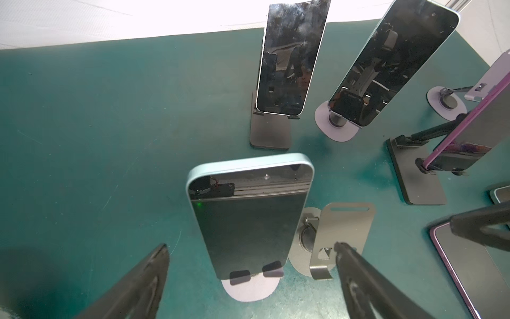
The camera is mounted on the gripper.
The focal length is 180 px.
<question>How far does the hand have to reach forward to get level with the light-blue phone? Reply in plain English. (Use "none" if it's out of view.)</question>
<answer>0.026 m ahead.</answer>
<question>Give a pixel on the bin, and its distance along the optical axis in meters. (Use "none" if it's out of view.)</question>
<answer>none</answer>
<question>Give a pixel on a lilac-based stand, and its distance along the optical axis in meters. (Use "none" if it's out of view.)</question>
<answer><248, 291>, 0.229 m</answer>
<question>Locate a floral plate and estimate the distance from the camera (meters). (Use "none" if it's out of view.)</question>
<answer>none</answer>
